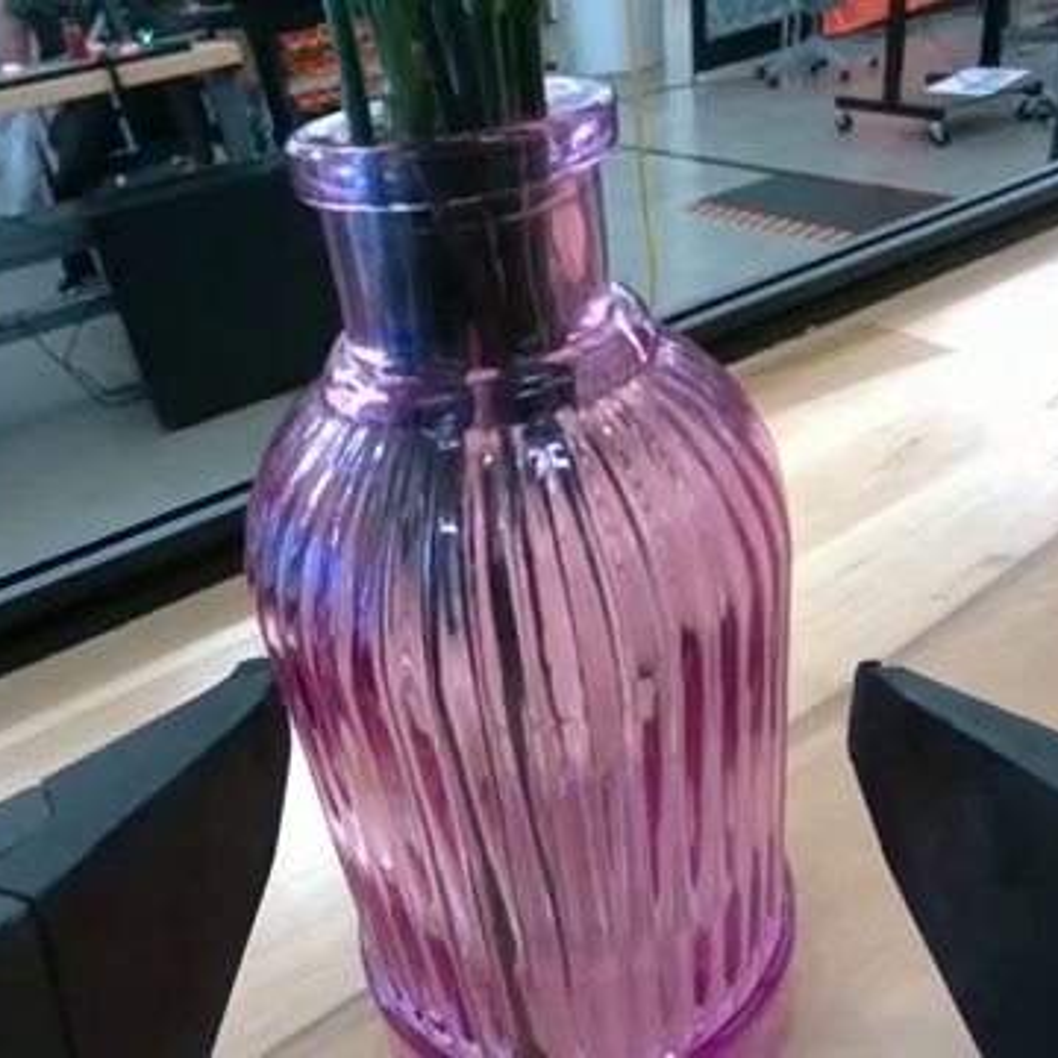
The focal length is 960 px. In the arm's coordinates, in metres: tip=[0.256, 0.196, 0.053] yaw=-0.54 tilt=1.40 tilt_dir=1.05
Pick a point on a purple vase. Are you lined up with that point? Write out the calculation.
Purple vase: at (518, 527)
Spot straight below the gripper: (578, 704)
Offset right in the image ≈ -0.004 m
Offset up in the image ≈ -0.007 m, after correcting for the viewing angle (in raw pixels, the point is above the landing spot)
Image right, in the arm's axes = (cos(yaw), sin(yaw)) = (cos(-0.54), sin(-0.54)) = (0.858, -0.514)
Image up, in the arm's axes = (-sin(yaw), cos(yaw)) = (0.514, 0.858)
Move = offset right × image right + offset up × image up = -0.004 × (0.858, -0.514) + (-0.007) × (0.514, 0.858) = (-0.007, -0.004) m
New position = tip + move = (0.256, 0.196) + (-0.007, -0.004) = (0.249, 0.192) m
Distance to move = √((-0.007)² + (-0.004)²) = 0.008 m
Lined up (within 0.02 m)? 0.008 < 0.02, so yes
